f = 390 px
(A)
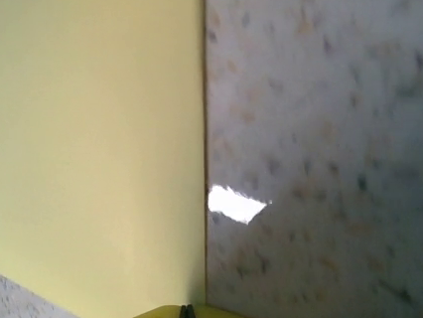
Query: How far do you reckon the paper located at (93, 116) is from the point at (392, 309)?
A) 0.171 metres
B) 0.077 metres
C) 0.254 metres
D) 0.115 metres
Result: B
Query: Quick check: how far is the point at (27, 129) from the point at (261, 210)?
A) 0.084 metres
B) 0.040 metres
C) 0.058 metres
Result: A
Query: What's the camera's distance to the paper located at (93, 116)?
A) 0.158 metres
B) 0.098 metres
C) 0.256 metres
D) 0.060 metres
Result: B
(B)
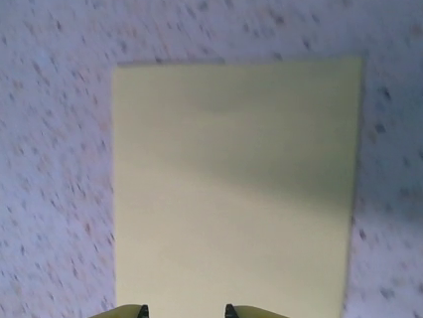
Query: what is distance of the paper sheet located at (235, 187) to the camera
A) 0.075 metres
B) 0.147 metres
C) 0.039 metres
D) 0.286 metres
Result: B
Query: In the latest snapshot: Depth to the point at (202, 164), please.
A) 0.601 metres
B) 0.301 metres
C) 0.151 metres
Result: C
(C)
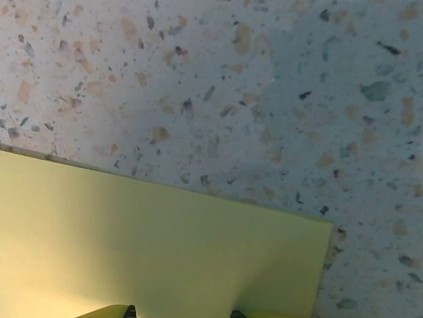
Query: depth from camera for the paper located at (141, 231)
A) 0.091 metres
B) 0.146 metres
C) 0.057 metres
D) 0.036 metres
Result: A
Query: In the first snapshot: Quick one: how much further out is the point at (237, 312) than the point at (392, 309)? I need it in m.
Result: 0.020 metres
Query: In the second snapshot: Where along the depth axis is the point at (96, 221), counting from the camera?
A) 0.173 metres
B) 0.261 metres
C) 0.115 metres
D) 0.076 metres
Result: A
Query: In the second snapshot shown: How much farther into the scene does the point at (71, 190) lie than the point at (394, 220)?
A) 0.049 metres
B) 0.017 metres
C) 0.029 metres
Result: A
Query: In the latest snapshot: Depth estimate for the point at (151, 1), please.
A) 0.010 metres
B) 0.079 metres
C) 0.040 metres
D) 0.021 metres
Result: B
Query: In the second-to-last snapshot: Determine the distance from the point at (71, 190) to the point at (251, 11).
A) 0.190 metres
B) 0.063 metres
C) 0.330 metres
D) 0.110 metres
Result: D
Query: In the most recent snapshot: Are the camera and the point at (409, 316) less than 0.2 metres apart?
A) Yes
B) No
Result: A
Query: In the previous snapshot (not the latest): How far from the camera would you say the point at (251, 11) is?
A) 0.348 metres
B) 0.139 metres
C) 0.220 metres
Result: B
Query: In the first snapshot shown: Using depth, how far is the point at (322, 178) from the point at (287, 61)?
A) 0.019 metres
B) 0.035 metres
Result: A
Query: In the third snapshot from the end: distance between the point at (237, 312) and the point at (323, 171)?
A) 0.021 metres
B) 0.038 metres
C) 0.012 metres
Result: B
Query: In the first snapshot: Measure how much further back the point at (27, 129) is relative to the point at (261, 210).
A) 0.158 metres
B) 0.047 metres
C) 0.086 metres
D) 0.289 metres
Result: B
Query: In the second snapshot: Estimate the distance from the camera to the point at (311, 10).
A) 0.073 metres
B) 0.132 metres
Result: B
